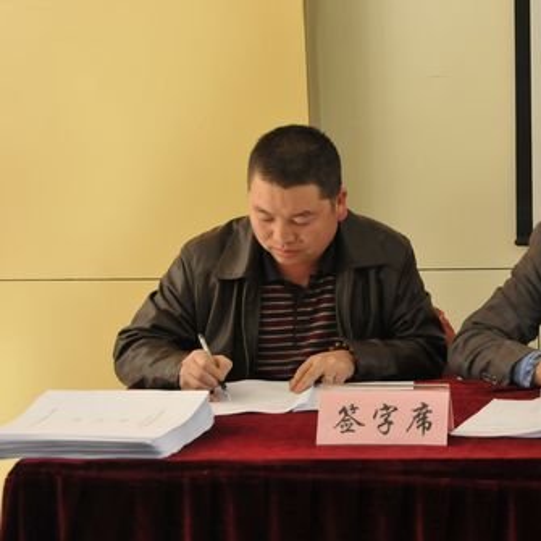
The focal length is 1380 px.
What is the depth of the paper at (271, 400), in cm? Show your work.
Edge pixels: (212, 398), (318, 395)
Actual span ≈ 16.6 cm
Span in pixels = √((318 − 212)² + (398 − 395)²) = 106 px
Depth = focal length × actual span / span in pixels = 1380 × 16.6 / 106 = 216.1 cm
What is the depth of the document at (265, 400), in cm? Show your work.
Edge pixels: (212, 398), (318, 395)
Actual span ≈ 16.6 cm
Span in pixels = √((318 − 212)² + (398 − 395)²) = 106 px
Depth = focal length × actual span / span in pixels = 1380 × 16.6 / 106 = 216.1 cm
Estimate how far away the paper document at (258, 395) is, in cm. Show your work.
Edge pixels: (212, 398), (318, 395)
Actual span ≈ 16.6 cm
Span in pixels = √((318 − 212)² + (398 − 395)²) = 106 px
Depth = focal length × actual span / span in pixels = 1380 × 16.6 / 106 = 216.1 cm
